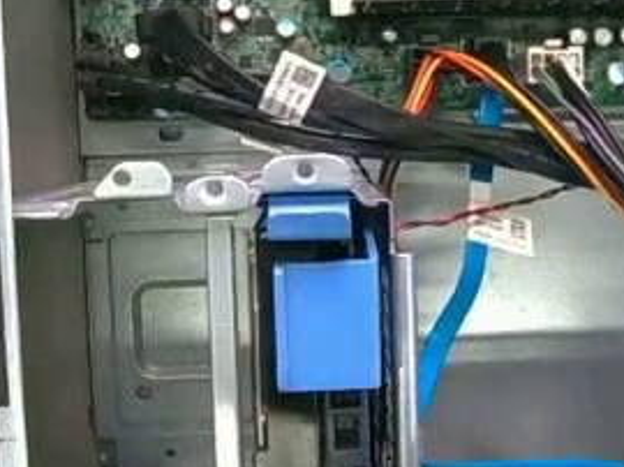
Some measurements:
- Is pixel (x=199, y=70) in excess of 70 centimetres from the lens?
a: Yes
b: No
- b
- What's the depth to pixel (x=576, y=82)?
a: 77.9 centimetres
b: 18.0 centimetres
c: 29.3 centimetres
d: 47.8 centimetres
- c
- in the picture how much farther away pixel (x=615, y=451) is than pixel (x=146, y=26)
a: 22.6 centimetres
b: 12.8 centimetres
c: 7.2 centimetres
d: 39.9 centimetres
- c
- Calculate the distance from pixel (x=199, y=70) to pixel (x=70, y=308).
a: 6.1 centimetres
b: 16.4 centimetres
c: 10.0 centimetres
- c
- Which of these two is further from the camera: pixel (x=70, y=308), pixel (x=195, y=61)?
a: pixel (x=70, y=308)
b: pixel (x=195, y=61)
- a
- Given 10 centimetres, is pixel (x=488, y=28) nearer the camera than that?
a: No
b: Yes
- a
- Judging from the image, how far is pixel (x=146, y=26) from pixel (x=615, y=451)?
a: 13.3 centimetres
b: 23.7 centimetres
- b
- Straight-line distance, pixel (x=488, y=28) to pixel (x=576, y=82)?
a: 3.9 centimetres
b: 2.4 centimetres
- a
